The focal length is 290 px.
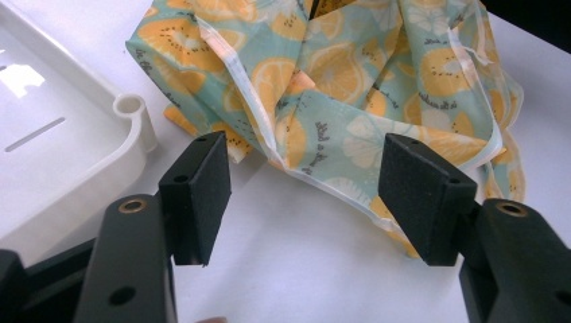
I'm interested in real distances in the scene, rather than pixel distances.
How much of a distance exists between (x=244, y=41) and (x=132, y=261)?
0.400 ft

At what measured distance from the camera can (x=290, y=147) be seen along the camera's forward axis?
14.9cm

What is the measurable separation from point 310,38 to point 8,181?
0.653ft

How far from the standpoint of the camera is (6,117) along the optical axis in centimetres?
18.5

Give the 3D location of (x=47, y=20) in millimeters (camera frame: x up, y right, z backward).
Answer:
(114, -192, -235)

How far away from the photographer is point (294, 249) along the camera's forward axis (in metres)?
0.178

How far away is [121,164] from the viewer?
0.153 metres

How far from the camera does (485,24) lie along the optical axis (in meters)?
0.268

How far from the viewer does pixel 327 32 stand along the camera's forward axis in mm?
195

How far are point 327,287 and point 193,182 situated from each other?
12.7cm

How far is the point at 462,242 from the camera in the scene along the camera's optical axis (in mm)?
77

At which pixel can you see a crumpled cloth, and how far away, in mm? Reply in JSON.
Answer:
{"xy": [350, 81], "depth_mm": 209}

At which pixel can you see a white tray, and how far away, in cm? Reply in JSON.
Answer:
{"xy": [127, 111], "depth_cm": 16.5}

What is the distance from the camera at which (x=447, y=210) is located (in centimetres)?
7.8

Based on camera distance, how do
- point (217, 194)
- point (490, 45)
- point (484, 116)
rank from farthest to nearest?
point (490, 45), point (484, 116), point (217, 194)

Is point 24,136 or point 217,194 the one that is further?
point 24,136

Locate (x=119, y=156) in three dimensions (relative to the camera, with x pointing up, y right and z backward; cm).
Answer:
(0.2, -8.3, -14.6)

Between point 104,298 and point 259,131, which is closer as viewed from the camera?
point 104,298

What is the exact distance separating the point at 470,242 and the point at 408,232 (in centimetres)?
2.3
